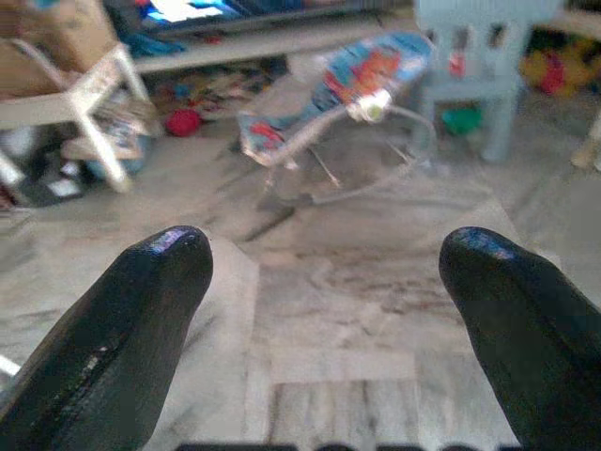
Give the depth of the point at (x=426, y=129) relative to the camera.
It's roughly 44.6 inches from the lens.
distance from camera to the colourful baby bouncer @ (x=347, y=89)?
I'd say 48.5 inches.
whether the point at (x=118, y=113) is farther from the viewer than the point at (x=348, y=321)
yes
